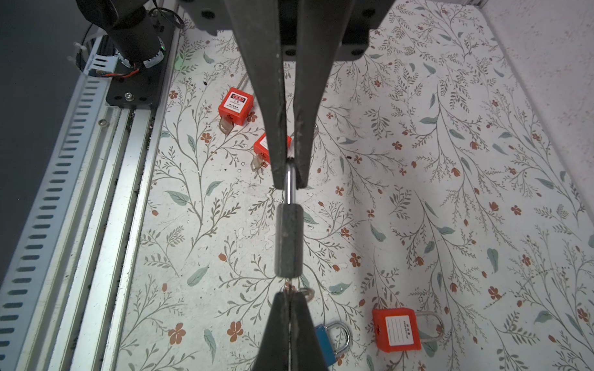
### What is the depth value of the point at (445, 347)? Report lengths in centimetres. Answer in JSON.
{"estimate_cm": 28.0}

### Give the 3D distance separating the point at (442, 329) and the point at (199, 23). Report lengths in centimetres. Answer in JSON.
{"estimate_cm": 38.4}

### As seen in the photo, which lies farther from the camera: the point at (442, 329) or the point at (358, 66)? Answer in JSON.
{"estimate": "point at (358, 66)"}

